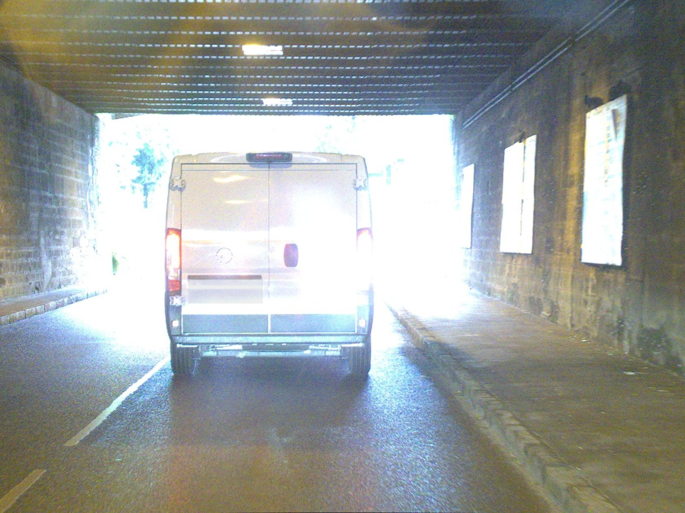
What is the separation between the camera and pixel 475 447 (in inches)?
389

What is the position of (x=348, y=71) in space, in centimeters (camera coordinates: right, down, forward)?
(12, -355, 2829)

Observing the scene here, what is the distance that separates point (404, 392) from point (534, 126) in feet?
37.5

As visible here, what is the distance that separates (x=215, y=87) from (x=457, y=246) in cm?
1062

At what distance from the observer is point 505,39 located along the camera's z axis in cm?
2390

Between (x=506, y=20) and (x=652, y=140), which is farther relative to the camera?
(x=506, y=20)

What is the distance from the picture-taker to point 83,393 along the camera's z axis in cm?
1293

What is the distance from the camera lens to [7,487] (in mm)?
8530

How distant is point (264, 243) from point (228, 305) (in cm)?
66

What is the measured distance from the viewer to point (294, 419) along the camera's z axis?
1130cm

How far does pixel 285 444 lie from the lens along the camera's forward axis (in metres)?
9.86

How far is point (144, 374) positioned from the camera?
1394 cm

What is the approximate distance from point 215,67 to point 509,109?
5.71m

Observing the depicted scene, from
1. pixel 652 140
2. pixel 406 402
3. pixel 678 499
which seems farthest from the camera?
pixel 652 140

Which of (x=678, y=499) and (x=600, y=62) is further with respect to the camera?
(x=600, y=62)

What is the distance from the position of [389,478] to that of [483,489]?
648 mm

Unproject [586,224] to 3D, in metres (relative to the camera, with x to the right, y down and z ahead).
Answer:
(3.09, -0.41, 18.63)

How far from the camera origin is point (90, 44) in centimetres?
2533

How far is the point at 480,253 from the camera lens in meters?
32.3

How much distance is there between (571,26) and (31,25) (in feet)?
26.8

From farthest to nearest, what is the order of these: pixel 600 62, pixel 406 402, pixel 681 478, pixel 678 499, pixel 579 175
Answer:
1. pixel 579 175
2. pixel 600 62
3. pixel 406 402
4. pixel 681 478
5. pixel 678 499

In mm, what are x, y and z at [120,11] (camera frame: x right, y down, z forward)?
(-3142, -3451, 20755)

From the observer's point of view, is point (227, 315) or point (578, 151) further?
point (578, 151)
